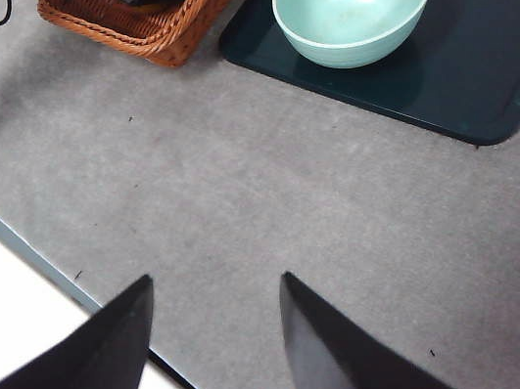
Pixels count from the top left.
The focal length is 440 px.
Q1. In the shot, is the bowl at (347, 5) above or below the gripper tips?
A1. The bowl at (347, 5) appears above the gripper tips in the shot.

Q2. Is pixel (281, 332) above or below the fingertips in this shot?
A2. In the shot, pixel (281, 332) is below the fingertips.

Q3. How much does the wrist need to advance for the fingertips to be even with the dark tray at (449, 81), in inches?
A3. Roughly 9.7 inches ahead of the tips.

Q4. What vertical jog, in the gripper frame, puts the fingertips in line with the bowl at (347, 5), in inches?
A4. You'd move 3.0 inches up.

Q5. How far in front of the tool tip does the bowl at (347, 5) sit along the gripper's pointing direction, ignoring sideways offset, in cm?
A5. Around 32.4 centimetres to go.

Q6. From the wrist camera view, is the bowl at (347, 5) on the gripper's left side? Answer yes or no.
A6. no

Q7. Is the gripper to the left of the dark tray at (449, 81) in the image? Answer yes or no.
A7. yes

